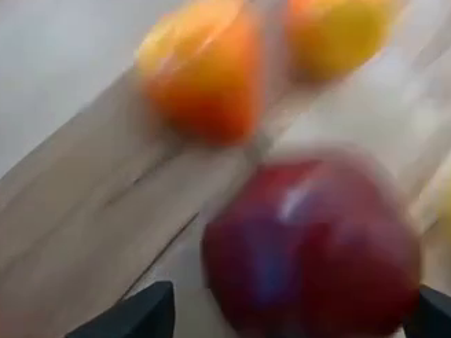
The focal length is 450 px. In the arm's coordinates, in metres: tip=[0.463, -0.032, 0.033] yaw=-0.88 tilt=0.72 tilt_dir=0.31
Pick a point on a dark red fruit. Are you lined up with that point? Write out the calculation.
Dark red fruit: at (311, 253)
Where the gripper would land, going straight down: (287, 309)
Gap right in the image ~ -0.004 m
Gap up in the image ~ 0.009 m
Image right, in the arm's axes = (cos(yaw), sin(yaw)) = (cos(-0.88), sin(-0.88)) = (0.637, -0.771)
Image up, in the arm's axes = (-sin(yaw), cos(yaw)) = (0.771, 0.637)
Move = gap right * image right + gap up * image up = -0.004 * (0.637, -0.771) + 0.009 * (0.771, 0.637) = (0.004, 0.009) m
Goal = tip + move = (0.463, -0.032) + (0.004, 0.009) = (0.467, -0.023) m
Distance to move = sqrt(0.004**2 + 0.009**2) = 0.010 m
Lined up (within 0.02 m)? 0.010 < 0.02, so yes
